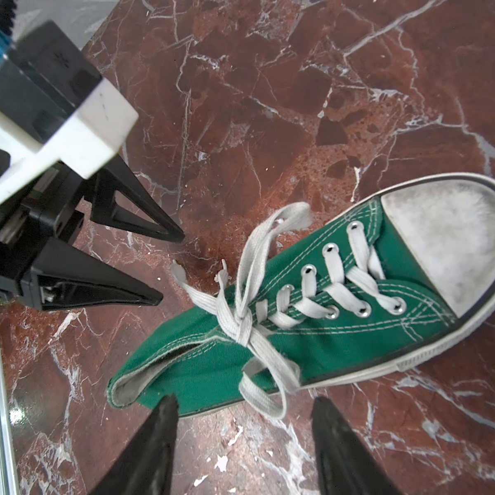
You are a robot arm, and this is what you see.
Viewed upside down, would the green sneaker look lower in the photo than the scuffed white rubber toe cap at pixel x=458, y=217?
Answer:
No.
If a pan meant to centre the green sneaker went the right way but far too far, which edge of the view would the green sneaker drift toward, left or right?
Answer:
Left.
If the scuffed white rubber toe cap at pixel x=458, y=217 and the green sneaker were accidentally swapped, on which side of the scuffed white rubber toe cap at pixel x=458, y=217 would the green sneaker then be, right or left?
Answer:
Right.
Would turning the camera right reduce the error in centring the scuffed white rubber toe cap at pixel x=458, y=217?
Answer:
Yes.
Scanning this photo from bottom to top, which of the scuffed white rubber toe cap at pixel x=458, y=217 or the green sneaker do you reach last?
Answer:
The scuffed white rubber toe cap.
